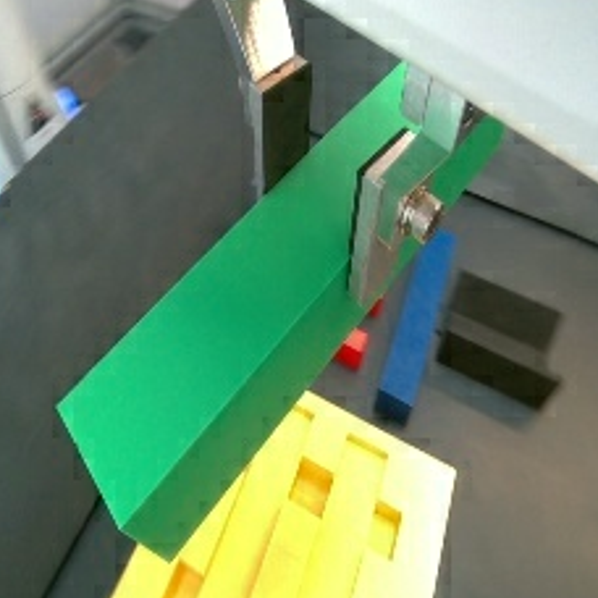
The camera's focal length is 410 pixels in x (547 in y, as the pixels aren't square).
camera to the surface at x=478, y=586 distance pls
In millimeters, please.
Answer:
366 mm
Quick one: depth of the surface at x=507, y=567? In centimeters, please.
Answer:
37.3 cm
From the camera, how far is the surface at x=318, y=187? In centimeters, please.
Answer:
16.9 cm
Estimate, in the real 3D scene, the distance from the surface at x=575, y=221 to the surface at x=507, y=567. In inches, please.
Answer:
14.9 in
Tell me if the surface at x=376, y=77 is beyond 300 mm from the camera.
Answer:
yep
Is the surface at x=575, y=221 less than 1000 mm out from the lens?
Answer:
yep
